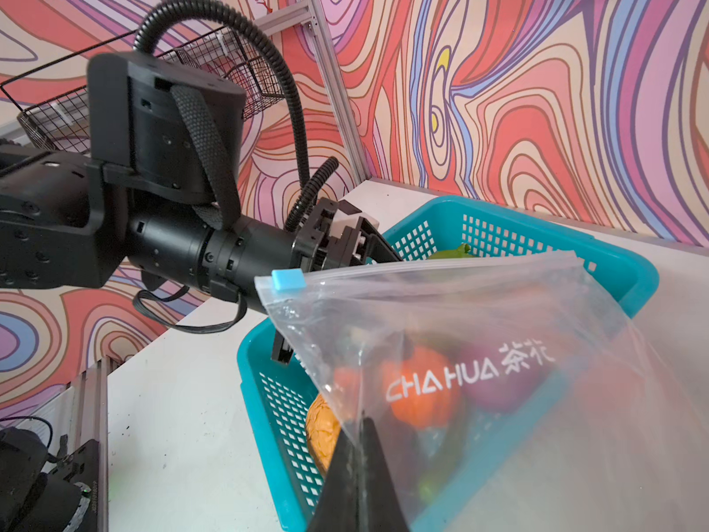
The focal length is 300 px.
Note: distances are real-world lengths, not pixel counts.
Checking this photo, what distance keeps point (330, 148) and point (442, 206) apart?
462 millimetres

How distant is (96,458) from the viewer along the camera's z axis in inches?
16.77

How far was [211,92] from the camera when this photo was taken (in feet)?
0.477

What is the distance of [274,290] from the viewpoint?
0.442 ft

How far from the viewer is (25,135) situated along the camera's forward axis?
1.484 feet

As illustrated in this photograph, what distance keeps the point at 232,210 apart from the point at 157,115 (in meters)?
0.053

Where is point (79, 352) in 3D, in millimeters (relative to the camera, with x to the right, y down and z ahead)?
(-539, 160, 591)

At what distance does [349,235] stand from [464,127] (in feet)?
1.572

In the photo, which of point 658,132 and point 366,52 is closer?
point 658,132

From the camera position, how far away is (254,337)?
351 millimetres

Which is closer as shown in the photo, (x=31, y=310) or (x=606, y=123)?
(x=606, y=123)

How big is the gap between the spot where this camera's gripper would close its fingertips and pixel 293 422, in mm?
237

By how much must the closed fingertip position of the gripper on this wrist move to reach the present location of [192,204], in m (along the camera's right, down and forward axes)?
(-0.092, -0.083, 0.076)

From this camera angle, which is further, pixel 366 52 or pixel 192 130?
pixel 366 52

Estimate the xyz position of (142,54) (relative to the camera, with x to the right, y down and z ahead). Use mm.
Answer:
(-108, -101, 153)

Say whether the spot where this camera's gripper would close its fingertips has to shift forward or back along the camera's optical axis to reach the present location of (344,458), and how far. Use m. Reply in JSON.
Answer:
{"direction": "back", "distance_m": 0.019}

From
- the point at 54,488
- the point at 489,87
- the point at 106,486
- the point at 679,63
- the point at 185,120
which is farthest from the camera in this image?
the point at 489,87

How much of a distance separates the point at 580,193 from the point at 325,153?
0.568 m

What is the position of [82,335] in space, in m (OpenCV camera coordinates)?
(-0.529, 0.128, 0.585)

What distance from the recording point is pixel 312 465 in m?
0.270

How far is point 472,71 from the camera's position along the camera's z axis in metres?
0.491

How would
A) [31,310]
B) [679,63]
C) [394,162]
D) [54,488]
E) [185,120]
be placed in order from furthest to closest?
[394,162] → [31,310] → [54,488] → [679,63] → [185,120]

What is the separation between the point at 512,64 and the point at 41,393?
0.985 metres

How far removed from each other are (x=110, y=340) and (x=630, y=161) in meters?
0.939

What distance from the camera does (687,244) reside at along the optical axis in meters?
0.391

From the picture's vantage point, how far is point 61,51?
0.459 meters

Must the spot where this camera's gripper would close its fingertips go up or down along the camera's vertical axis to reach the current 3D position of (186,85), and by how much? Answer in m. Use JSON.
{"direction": "up", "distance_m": 0.128}
